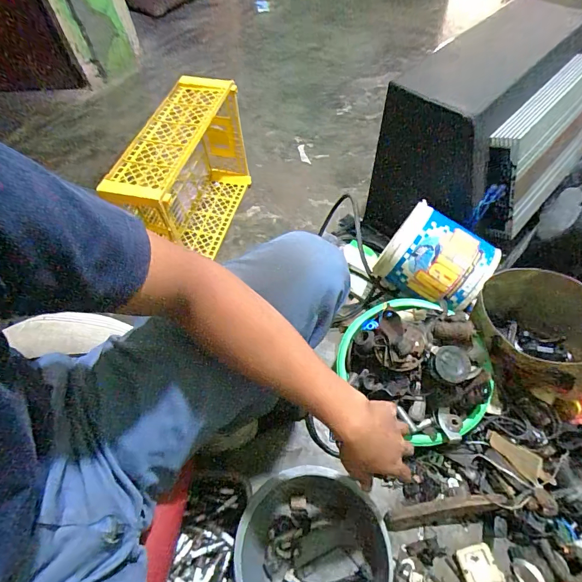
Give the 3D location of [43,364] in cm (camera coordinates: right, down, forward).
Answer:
(-31.1, 9.2, 46.0)

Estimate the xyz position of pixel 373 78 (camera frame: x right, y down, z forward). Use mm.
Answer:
(317, -821, 1415)

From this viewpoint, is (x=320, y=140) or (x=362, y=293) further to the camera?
(x=320, y=140)

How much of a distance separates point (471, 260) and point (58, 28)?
4.844 ft

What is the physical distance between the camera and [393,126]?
0.782 meters

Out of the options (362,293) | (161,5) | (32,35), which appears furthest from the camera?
(161,5)

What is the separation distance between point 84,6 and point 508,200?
1.415 meters

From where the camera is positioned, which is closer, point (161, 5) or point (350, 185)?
point (350, 185)

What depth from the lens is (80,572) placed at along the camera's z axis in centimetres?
38.5

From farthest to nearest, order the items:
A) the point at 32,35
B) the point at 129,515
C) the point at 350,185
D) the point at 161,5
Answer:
the point at 161,5 → the point at 32,35 → the point at 350,185 → the point at 129,515

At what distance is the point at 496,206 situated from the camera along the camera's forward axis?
0.757 meters

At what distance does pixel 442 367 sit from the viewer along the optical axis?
589mm

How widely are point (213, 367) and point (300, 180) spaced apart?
2.755ft

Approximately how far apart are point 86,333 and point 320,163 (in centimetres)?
86.0

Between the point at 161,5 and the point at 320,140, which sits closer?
the point at 320,140

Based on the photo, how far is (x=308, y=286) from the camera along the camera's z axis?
45.2 cm

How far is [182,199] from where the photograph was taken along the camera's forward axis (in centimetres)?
107.0

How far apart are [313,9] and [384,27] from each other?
1.212ft

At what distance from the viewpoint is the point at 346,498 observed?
663 mm

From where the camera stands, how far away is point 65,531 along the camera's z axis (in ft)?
1.245

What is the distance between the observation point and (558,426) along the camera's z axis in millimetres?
667

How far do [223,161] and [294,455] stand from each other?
2.686 ft

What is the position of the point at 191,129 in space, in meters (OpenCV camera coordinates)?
(-0.219, -0.355, 0.806)
